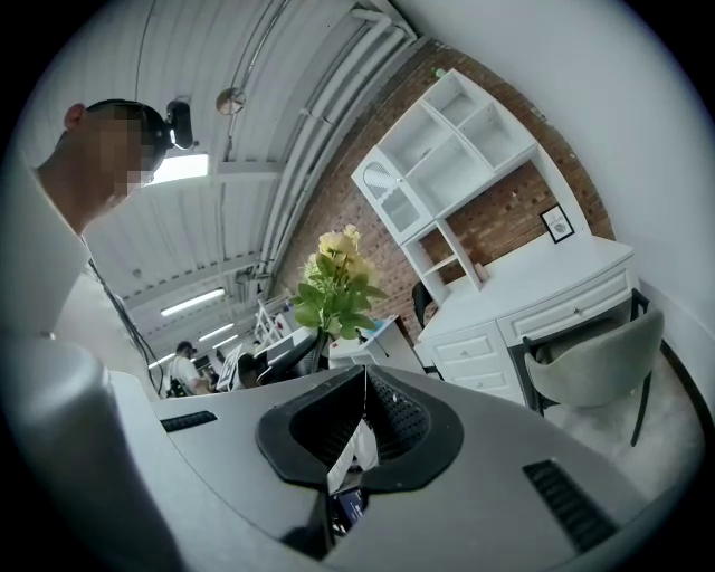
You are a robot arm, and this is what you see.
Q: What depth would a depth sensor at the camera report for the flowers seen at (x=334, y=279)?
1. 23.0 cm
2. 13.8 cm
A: 1
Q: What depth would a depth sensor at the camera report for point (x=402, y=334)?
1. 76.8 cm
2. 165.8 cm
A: 2
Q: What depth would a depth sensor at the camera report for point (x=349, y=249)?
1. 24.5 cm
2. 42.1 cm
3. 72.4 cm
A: 1
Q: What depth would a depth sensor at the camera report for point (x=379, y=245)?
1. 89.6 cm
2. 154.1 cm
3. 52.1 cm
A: 2
